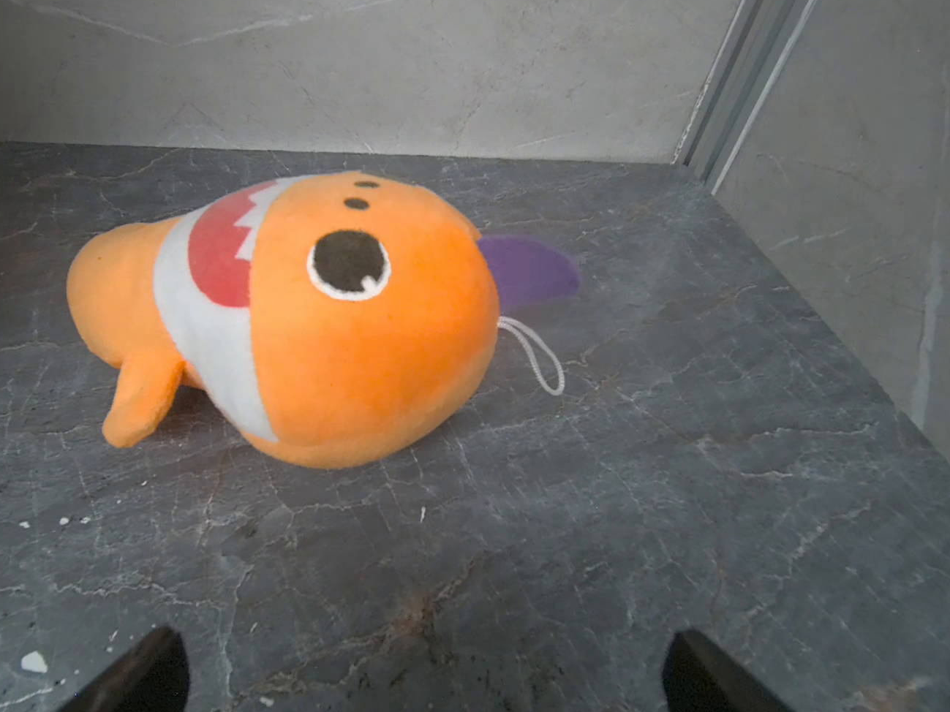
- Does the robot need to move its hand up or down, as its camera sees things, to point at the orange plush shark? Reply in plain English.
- Looks like up.
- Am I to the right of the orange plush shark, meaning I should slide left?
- yes
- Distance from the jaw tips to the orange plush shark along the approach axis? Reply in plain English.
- It's 7.4 centimetres.
